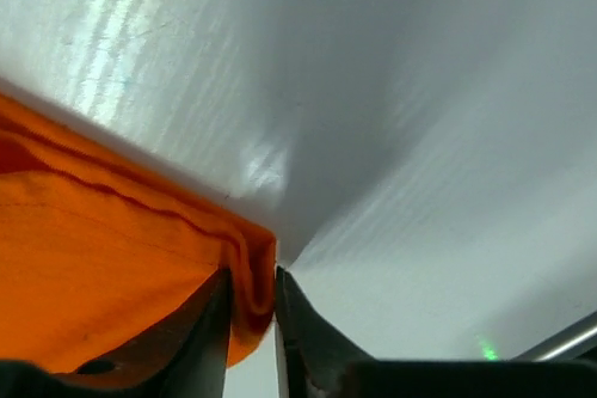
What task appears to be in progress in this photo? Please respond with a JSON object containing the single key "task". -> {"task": "manipulating a piece of fabric, possibly to fold or move it"}
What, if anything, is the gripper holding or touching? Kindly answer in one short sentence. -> The gripper is grasping the corner of an orange cloth.
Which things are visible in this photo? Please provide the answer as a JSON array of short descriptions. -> ["orange cloth", "black gripper fingers", "shiny pale grey surface", "dark bar with a bright highlight", "small green light spot"]
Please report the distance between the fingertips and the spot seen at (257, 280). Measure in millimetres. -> 2 millimetres
